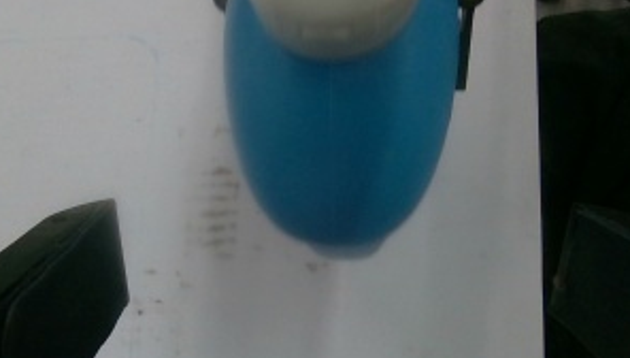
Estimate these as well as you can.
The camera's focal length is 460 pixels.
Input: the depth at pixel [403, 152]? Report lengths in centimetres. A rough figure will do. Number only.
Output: 11
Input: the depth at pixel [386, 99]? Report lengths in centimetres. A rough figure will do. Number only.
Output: 10
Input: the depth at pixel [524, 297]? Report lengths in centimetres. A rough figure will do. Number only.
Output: 33
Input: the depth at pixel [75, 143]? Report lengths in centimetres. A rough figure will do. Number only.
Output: 38
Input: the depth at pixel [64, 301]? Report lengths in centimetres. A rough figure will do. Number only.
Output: 7
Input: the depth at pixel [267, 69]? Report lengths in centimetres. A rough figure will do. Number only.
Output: 10
